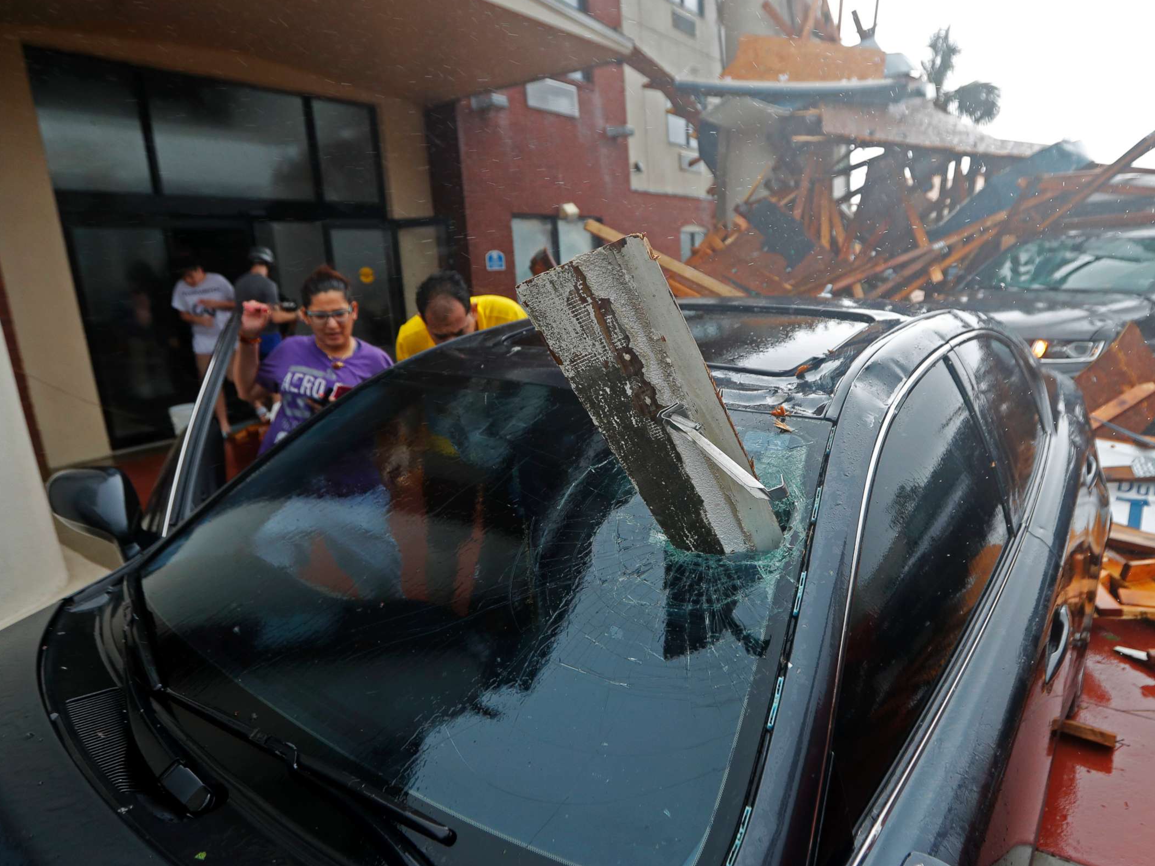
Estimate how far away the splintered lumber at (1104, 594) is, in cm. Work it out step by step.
Edge pixels: (1101, 571), (1119, 616)
Actual size: about 22.3 cm
Apparent size = sqrt((1119 - 1101)^2 + (616 - 571)^2) = 48 px
Focal length: about 730 px
Depth = focal length * actual size / apparent size = 730 * 22.3 / 48 = 339.1 cm
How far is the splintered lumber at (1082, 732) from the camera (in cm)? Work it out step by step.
Edge pixels: (1056, 724), (1117, 742)
Actual size: about 20.6 cm
Apparent size = sqrt((1117 - 1056)^2 + (742 - 724)^2) = 64 px
Depth = focal length * actual size / apparent size = 730 * 20.6 / 64 = 235.0 cm
